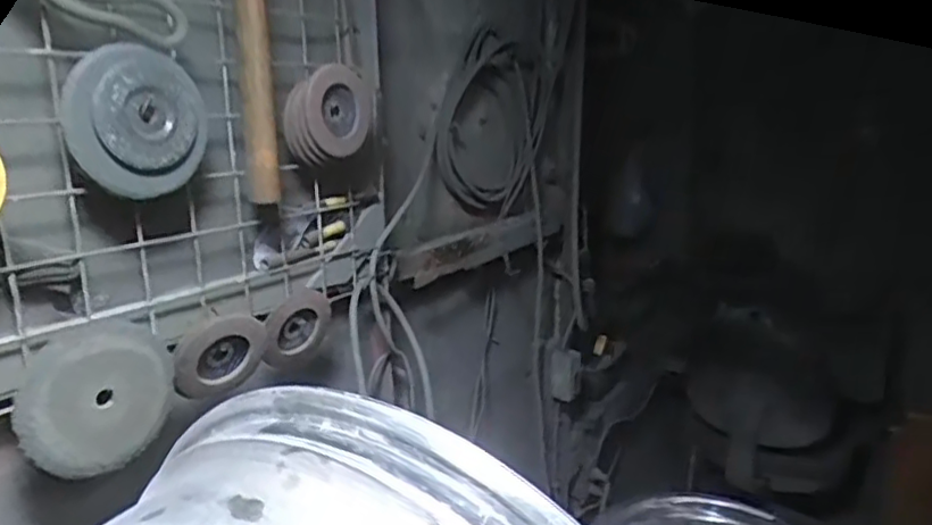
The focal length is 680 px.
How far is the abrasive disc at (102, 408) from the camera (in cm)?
59.0
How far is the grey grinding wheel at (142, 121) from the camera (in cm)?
57.8
